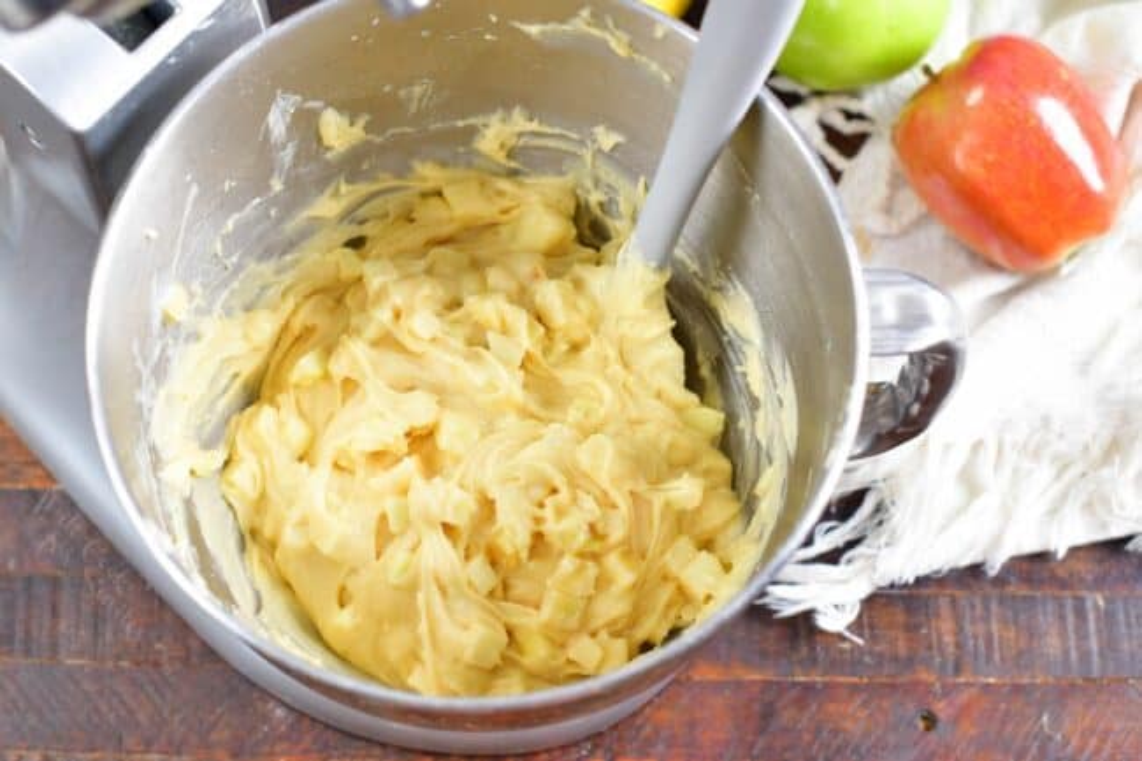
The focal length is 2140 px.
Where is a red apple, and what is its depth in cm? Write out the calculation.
Location: (1012, 153)
Edges: (942, 71), (1086, 239)
Apparent size = √((1086 - 942)² + (239 - 71)²) = 221 px
True size ≈ 7.2 cm
Distance from the camera = focal length × true size / apparent size = 2140 × 7.2 / 221 = 69.7 cm
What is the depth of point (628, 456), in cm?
64.4
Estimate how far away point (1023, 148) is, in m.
0.693
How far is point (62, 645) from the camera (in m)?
0.684
